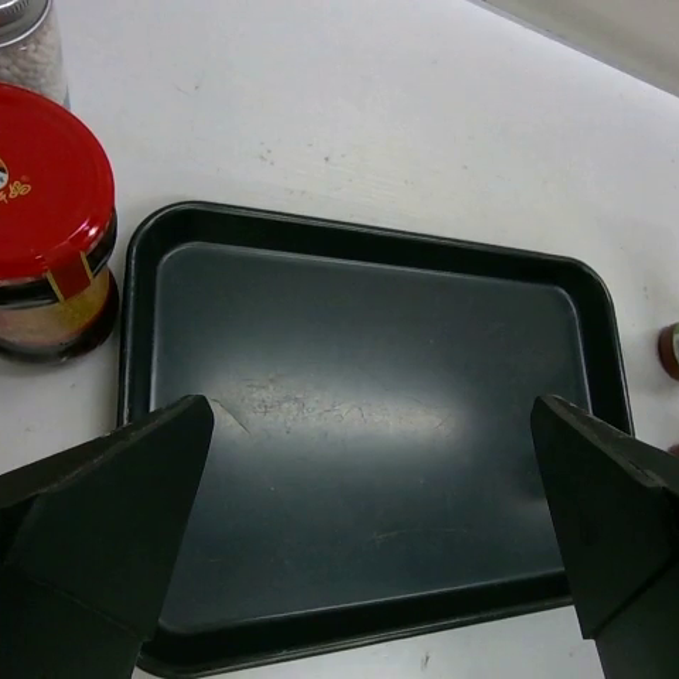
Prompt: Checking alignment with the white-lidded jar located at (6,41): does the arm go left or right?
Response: Left, I think.

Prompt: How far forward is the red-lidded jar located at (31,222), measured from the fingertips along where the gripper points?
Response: Approx. 2.1 in.

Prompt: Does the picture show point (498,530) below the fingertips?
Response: Yes.

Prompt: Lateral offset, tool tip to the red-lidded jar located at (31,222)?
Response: 4.1 in left, roughly.

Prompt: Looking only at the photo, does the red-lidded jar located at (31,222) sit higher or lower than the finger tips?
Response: In the photo, the red-lidded jar located at (31,222) appears higher than the finger tips.

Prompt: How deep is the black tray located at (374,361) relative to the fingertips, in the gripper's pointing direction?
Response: Approximately 5.3 in.

